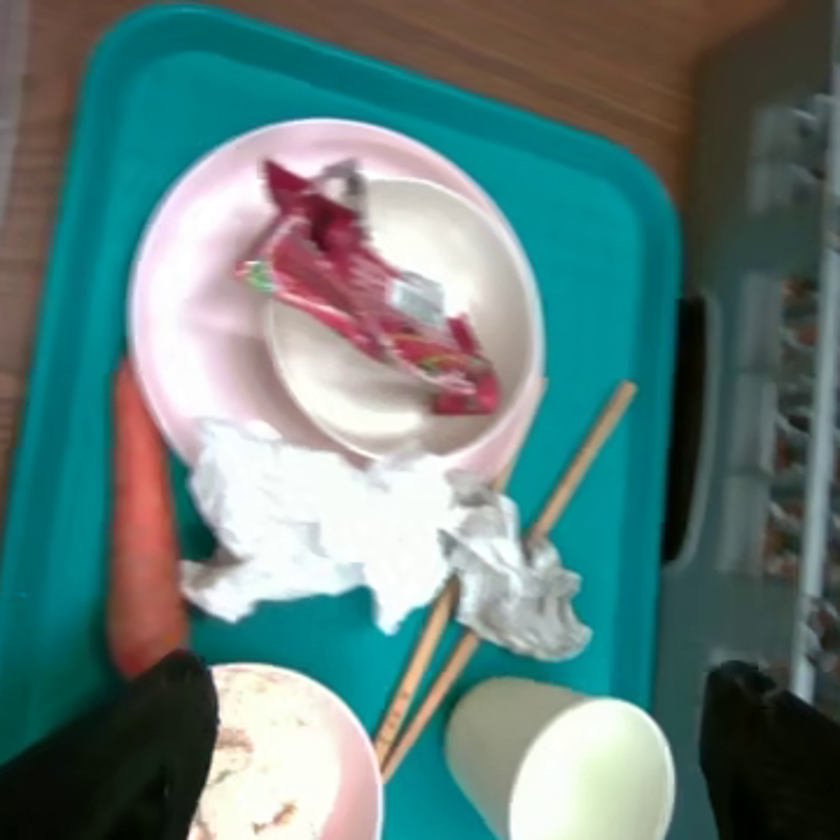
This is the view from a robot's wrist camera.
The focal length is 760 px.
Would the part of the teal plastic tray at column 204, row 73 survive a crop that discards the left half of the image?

no

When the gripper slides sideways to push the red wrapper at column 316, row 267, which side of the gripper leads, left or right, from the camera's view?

left

